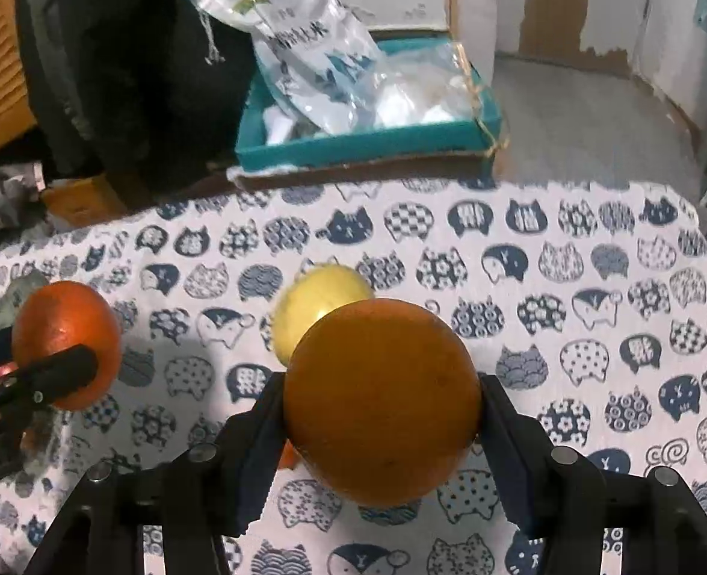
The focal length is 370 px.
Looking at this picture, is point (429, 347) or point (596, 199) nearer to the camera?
point (429, 347)

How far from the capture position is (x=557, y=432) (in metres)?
0.211

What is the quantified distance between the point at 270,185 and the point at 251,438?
0.442m

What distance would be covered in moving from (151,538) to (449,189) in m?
0.371

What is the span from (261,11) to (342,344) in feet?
1.540

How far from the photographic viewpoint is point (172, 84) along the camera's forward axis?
0.521 meters

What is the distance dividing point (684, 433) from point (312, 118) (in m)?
0.536

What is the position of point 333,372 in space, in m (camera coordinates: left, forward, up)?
(0.005, 0.093, -0.022)

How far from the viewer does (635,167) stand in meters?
0.847

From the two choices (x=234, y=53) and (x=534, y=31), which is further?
(x=534, y=31)

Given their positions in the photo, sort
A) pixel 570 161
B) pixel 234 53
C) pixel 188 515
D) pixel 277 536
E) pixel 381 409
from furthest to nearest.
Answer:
pixel 570 161, pixel 234 53, pixel 277 536, pixel 381 409, pixel 188 515

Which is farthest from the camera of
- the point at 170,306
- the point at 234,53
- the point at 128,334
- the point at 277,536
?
the point at 234,53

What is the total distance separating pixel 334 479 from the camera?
9.1cm

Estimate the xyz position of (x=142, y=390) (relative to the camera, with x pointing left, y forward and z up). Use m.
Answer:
(0.171, 0.256, -0.081)

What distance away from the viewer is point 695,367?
0.630 feet

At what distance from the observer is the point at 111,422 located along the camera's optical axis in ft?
0.779

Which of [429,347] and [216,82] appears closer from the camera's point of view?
[429,347]

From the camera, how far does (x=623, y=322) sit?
238 millimetres

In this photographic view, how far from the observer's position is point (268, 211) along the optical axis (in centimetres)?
32.6

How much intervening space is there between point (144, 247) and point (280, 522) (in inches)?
10.69

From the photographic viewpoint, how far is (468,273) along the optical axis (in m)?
0.285

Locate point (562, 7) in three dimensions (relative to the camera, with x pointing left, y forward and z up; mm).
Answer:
(-803, 985, 1126)

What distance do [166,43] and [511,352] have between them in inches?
26.01
